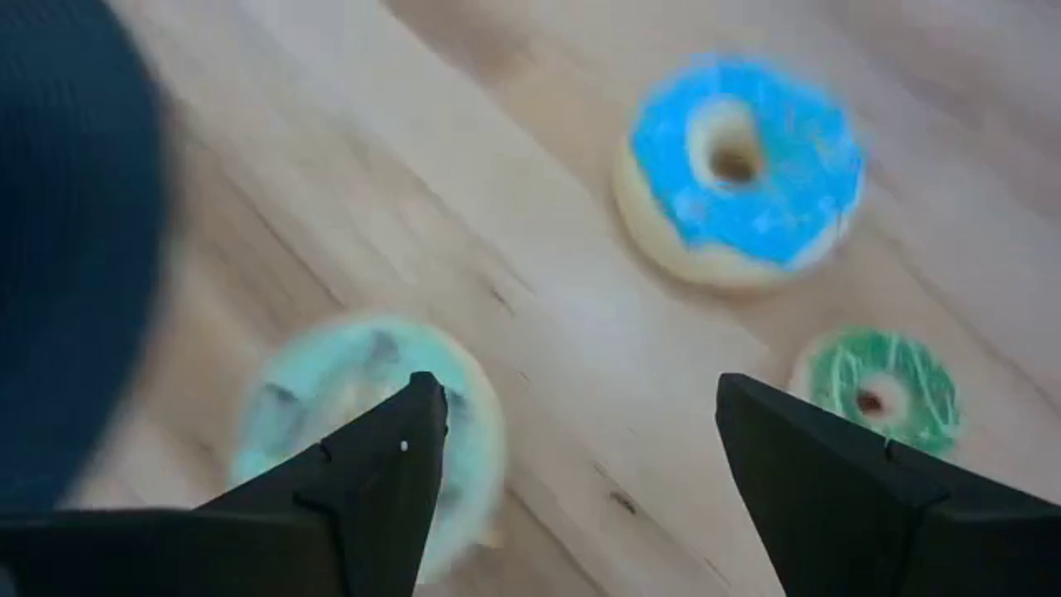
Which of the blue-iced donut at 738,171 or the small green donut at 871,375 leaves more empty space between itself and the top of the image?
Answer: The small green donut.
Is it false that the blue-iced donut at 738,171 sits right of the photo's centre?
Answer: No.
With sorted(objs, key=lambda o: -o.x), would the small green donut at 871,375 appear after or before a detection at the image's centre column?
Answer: Before.
